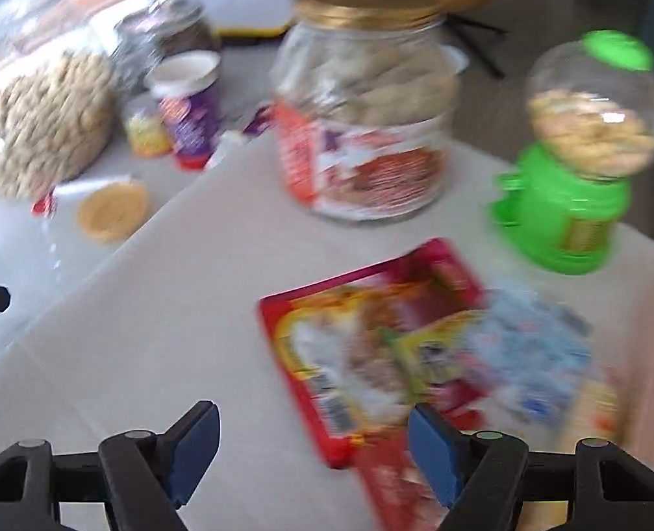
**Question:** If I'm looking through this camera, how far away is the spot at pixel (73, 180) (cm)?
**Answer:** 56.3 centimetres

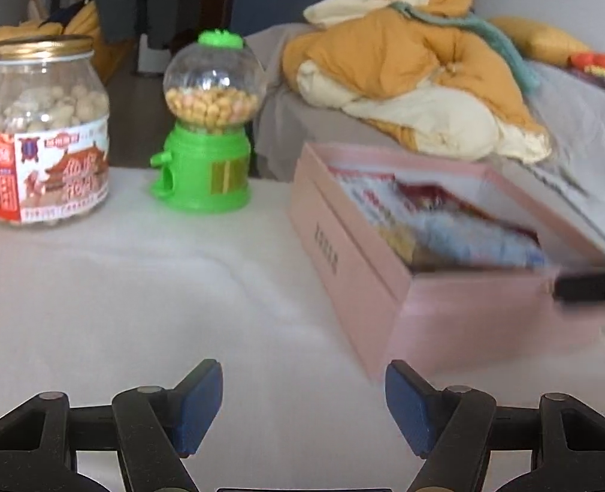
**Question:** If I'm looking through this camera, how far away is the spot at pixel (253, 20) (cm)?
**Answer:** 149.1 centimetres

